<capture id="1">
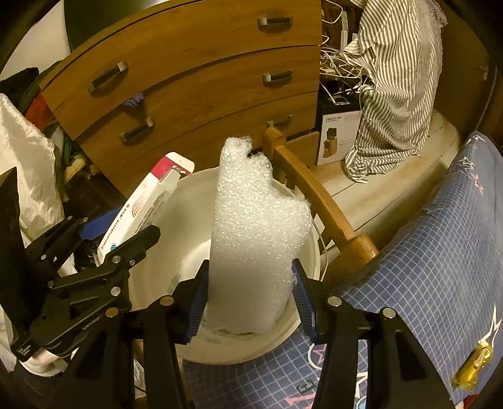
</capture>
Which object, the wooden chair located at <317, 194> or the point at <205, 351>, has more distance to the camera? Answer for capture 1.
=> The wooden chair located at <317, 194>
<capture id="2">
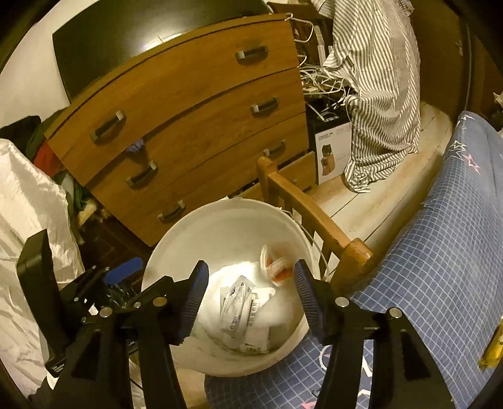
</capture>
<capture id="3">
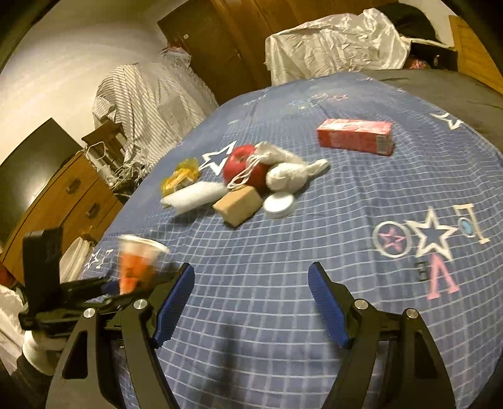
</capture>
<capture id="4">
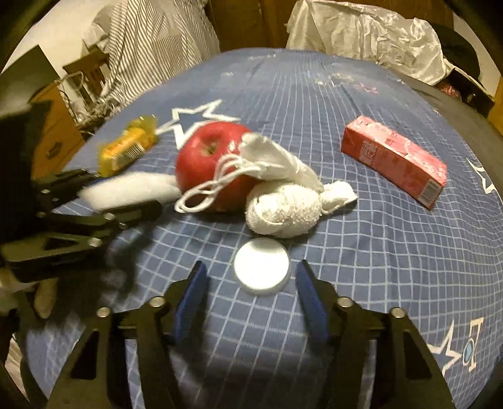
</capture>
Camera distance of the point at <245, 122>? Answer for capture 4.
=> 0.238 m
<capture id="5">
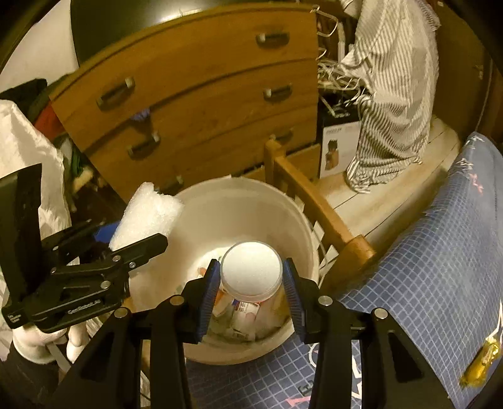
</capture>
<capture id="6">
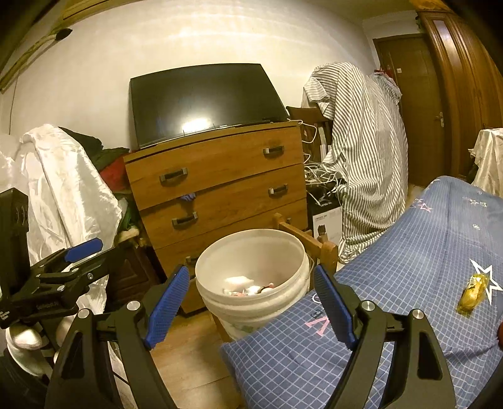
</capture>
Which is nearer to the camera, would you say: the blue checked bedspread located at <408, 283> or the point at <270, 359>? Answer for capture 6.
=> The point at <270, 359>
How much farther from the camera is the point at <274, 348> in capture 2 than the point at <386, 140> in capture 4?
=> 0.127 m
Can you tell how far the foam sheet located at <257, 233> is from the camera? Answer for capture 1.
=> 0.101 m
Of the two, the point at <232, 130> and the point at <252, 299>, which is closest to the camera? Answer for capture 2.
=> The point at <252, 299>
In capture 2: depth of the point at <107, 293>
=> 0.580 m
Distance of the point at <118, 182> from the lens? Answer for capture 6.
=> 0.591 m
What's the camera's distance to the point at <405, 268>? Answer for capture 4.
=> 0.110 m
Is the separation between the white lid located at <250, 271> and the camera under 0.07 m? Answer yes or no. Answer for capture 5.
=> No
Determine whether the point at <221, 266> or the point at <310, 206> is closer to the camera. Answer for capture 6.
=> The point at <221, 266>
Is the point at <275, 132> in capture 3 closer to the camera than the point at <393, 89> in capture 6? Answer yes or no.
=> Yes
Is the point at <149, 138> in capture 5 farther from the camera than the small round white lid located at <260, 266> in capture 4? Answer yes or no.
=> Yes
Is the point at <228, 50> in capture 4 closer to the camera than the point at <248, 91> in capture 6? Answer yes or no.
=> No
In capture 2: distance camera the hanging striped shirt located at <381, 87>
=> 0.616 m
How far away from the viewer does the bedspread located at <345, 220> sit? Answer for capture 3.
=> 0.176 m
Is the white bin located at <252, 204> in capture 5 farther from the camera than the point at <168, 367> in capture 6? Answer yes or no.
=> No
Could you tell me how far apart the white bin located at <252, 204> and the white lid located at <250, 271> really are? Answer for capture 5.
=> 0.183 m
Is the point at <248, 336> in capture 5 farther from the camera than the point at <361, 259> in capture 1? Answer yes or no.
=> Yes
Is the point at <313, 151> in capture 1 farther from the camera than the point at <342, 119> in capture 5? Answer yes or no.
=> Yes
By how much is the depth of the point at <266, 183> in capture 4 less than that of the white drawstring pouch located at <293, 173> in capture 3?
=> 0.102 m
